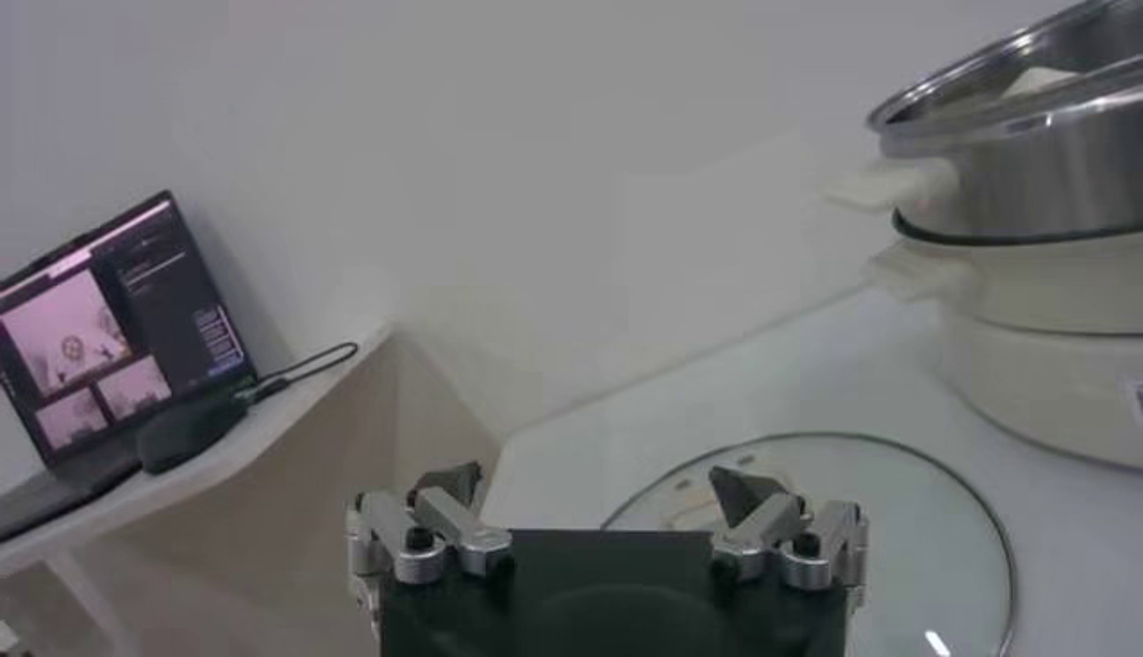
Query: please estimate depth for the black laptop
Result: 0.761 meters
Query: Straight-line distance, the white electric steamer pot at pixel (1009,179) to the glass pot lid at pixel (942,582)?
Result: 0.213 meters
